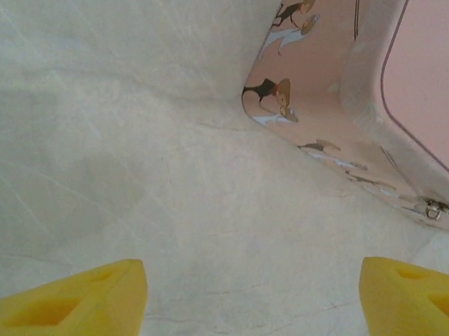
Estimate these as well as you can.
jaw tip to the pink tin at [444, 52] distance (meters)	0.115
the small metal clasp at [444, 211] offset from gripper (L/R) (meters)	0.113 right
